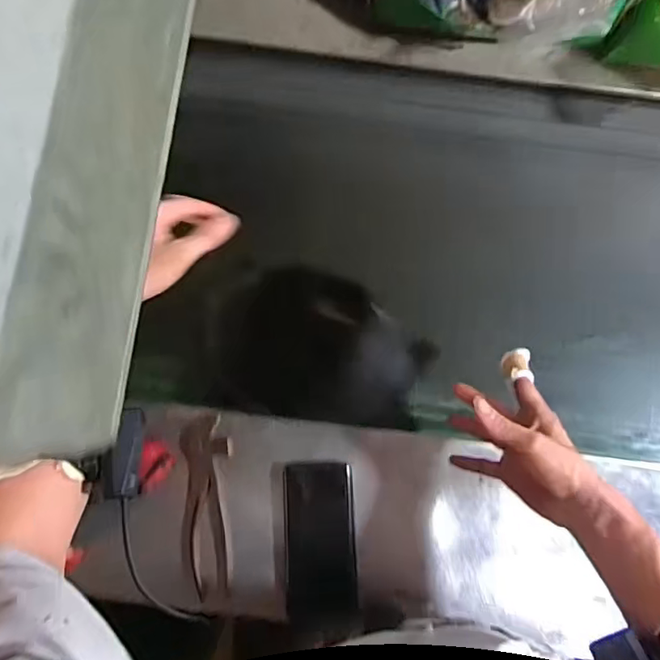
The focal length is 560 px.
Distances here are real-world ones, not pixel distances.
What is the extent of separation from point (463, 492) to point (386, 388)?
0.165 meters

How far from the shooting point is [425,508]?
66.8cm

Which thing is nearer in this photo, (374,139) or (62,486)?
(62,486)

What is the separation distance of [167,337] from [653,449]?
609 mm

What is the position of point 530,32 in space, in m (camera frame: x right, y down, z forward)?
(0.226, -0.335, 0.636)

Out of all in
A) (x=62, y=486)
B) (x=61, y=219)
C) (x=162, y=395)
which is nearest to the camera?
(x=61, y=219)

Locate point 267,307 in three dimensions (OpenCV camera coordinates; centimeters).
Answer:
(-8.1, -2.9, 72.5)

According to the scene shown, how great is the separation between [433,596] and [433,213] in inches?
18.51

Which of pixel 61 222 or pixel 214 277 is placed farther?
pixel 214 277

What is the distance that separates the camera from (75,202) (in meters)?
0.218

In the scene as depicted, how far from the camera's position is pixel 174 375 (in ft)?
2.295

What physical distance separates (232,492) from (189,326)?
212 millimetres

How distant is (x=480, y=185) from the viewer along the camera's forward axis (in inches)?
29.44

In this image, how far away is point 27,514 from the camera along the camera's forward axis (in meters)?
0.401

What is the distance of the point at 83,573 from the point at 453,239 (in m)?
0.594

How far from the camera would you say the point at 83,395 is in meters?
0.258

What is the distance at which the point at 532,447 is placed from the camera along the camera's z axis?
518mm

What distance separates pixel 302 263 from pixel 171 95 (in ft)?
1.328

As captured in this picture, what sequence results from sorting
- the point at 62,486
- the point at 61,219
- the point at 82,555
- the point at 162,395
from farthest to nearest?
1. the point at 162,395
2. the point at 82,555
3. the point at 62,486
4. the point at 61,219

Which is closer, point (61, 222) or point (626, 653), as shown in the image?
point (61, 222)

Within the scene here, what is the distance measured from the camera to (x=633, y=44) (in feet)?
2.428

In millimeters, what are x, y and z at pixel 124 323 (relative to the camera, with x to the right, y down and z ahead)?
(-109, -3, 298)

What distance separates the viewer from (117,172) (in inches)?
10.25
